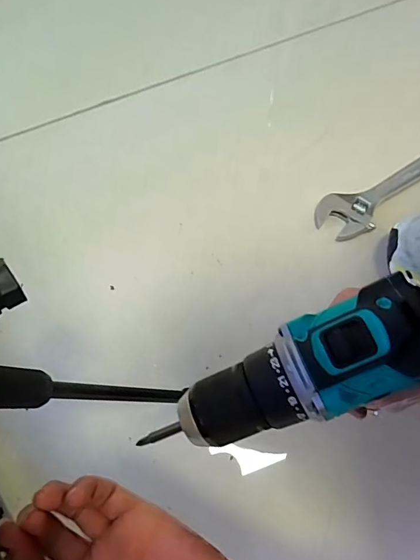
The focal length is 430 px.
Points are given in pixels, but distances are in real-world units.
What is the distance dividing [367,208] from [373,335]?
0.30 metres

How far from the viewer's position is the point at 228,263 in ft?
1.56

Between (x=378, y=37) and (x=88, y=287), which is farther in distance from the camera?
(x=378, y=37)

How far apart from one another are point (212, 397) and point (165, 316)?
8.39 inches

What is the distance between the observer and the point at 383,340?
0.21 metres

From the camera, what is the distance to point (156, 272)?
46.7 centimetres

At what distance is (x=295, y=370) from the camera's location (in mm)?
222

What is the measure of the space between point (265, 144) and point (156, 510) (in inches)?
17.06

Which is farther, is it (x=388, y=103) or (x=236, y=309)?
(x=388, y=103)

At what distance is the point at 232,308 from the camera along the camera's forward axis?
45.8 cm

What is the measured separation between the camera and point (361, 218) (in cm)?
47.4

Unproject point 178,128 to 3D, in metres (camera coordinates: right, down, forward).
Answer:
(-0.037, -0.173, 0.519)

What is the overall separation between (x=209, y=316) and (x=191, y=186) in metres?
0.15

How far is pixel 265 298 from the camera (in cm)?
46.4

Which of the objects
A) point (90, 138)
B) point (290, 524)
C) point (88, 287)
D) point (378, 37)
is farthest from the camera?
point (378, 37)

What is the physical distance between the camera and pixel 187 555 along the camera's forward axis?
0.611ft

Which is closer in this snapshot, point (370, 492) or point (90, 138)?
point (370, 492)

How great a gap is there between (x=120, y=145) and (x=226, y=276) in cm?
20.1

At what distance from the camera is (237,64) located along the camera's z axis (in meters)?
0.55

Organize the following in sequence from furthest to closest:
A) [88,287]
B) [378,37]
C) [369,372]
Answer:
[378,37]
[88,287]
[369,372]

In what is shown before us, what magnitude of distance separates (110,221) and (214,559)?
37.5 cm

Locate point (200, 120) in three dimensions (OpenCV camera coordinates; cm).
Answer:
(-1.2, -18.4, 52.3)

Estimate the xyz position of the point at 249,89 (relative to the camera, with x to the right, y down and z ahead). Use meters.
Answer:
(0.046, -0.224, 0.540)
